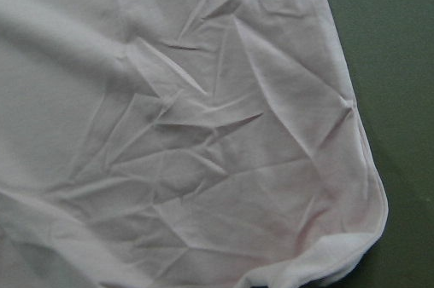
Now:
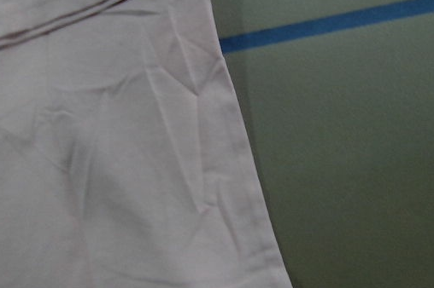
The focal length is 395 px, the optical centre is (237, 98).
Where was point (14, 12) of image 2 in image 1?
out of view
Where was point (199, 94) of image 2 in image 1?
out of view
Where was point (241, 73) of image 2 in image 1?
out of view
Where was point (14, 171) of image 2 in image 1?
out of view
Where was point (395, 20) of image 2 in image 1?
out of view
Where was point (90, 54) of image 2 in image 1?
out of view
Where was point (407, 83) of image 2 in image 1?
out of view
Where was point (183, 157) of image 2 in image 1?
out of view
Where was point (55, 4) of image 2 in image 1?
out of view
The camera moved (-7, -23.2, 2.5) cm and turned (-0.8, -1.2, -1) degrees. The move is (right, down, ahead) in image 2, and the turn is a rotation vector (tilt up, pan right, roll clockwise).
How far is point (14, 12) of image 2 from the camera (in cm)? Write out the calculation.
In image 1: out of view, so can't triangulate
Depth by eye ≈ 26.0 cm
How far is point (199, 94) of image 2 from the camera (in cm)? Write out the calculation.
In image 1: out of view, so can't triangulate
Depth by eye ≈ 23.0 cm
